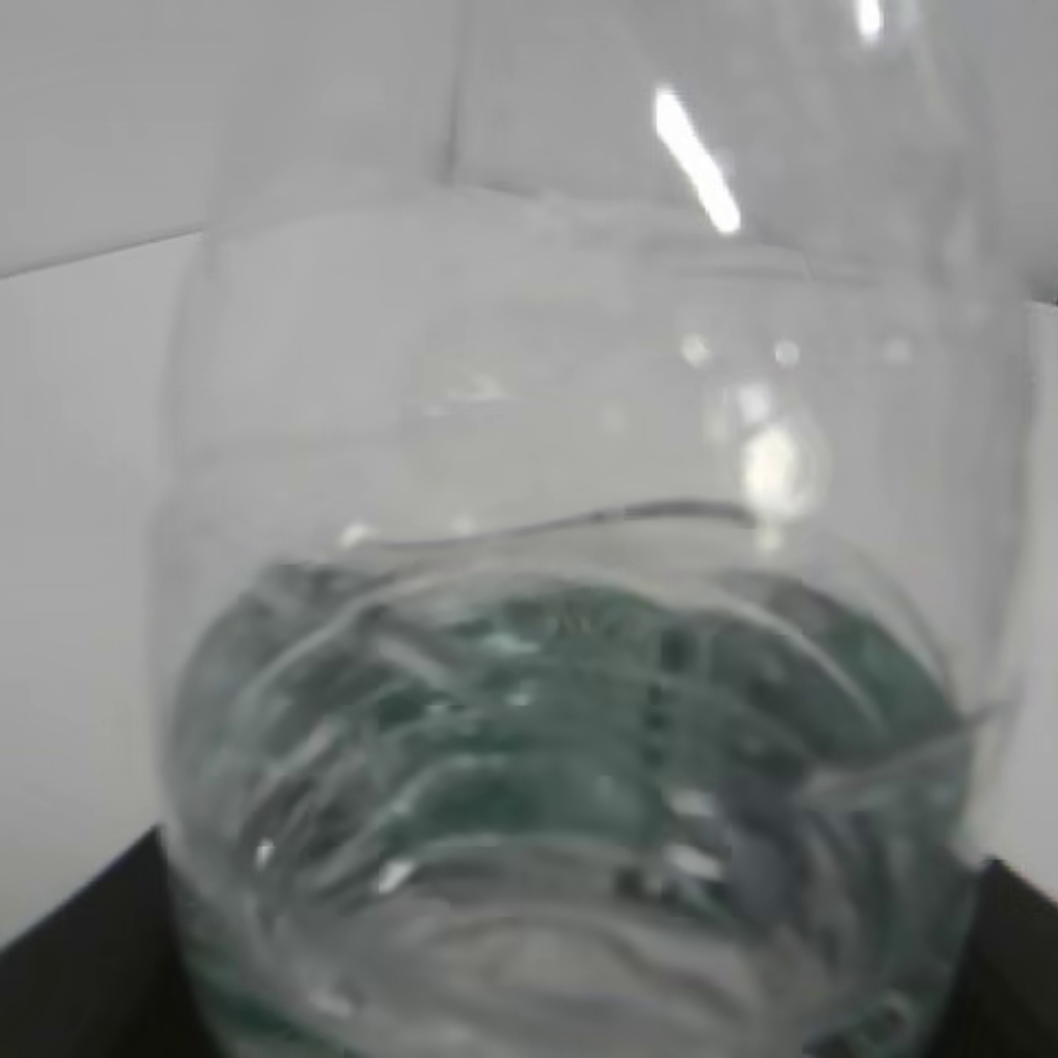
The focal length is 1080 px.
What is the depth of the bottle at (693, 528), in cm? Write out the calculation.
Actual size ≈ 26.8 cm
Endpoints: (157, 528), (1021, 528)
Apparent size = 1021 − 157 = 864 px
Distance from the camera = focal length × actual size / apparent size = 1080 × 26.8 / 864 = 33.5 cm
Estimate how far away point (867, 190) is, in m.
0.616
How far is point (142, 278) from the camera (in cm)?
46.6
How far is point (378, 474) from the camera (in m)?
0.330
